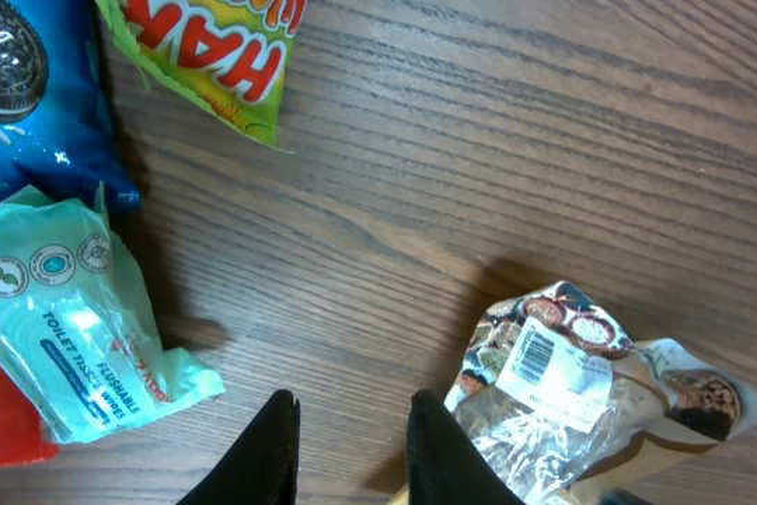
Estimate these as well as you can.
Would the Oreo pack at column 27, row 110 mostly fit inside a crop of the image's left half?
Yes.
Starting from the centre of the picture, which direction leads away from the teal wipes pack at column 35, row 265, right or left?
Right.
